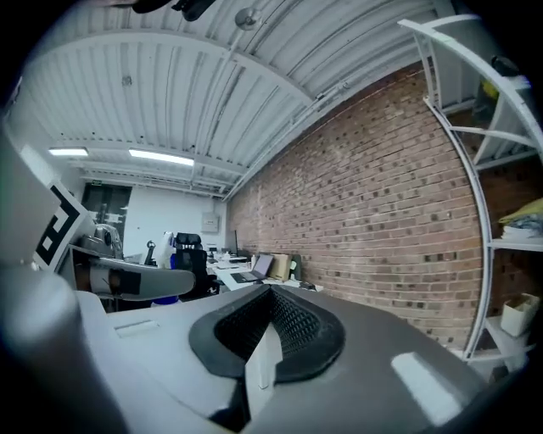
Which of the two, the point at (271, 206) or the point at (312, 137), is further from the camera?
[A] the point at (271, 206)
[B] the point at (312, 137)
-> [A]
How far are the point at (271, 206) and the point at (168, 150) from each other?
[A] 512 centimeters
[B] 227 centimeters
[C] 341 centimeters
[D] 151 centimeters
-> [B]
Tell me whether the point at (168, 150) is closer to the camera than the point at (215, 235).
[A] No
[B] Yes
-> [B]
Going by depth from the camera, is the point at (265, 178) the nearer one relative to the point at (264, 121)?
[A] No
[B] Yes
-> [A]
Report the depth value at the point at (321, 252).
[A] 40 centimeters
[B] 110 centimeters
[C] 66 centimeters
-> [B]
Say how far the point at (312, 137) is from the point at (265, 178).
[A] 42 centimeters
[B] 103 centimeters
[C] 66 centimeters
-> [B]
